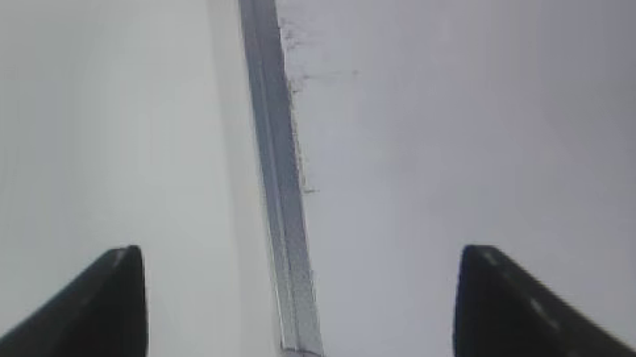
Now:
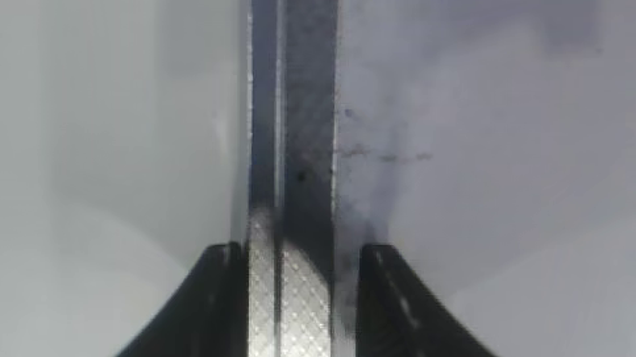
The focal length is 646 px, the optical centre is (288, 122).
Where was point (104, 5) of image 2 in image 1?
out of view
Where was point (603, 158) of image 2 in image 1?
out of view
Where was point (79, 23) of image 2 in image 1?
out of view
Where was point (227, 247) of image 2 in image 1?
on the gripper
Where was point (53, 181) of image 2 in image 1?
[167, 8]
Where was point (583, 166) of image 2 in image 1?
out of view
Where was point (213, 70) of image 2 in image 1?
out of view
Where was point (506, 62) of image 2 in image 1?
out of view
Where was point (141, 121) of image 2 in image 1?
out of view
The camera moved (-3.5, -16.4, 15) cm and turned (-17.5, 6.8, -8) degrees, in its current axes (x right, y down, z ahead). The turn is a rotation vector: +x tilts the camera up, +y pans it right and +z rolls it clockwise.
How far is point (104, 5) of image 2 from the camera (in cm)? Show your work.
Same point in image 1: out of view, so can't triangulate
Depth ≈ 11.3 cm
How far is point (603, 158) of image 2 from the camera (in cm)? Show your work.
Same point in image 1: out of view, so can't triangulate
Depth ≈ 12.6 cm
